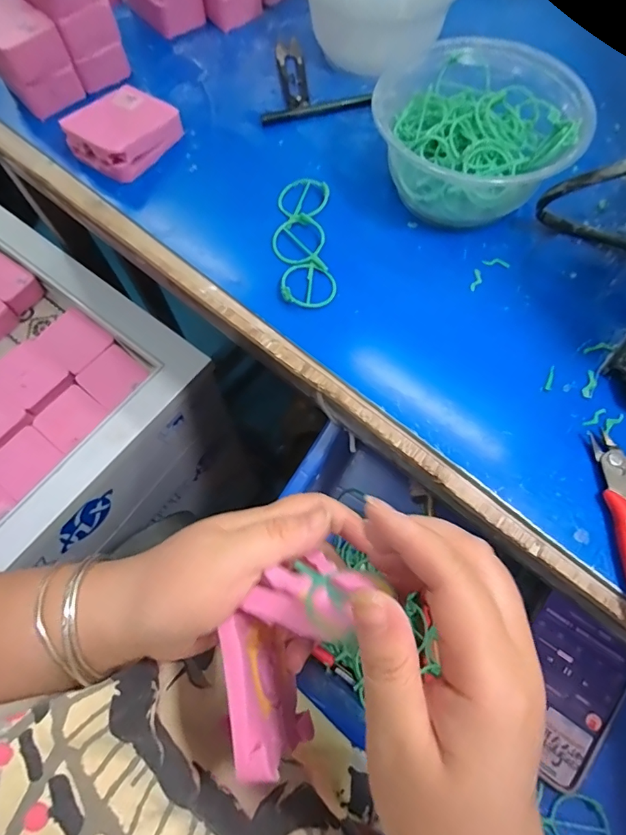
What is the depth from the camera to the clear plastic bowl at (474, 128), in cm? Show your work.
Edge pixels: (373, 120), (596, 120)
Real size across the view: about 15.5 cm
Size in the image = 596 - 373 = 223 px
Focal length: about 460 px
Distance from the camera = focal length * real size / size in the image = 460 * 15.5 / 223 = 32.0 cm
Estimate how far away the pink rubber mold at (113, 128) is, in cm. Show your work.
Edge pixels: (78, 159), (174, 107)
Real size across the view: about 8.4 cm
Size in the image = sqrt((174 - 78)^2 + (159 - 107)^2) = 109 px
Distance from the camera = focal length * real size / size in the image = 460 * 8.4 / 109 = 35.4 cm
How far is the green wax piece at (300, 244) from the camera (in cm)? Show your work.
Edge pixels: (298, 179), (308, 309)
Real size across the view: about 9.0 cm
Size in the image = sqrt((308 - 298)^2 + (309 - 179)^2) = 130 px
Distance from the camera = focal length * real size / size in the image = 460 * 9.0 / 130 = 31.8 cm
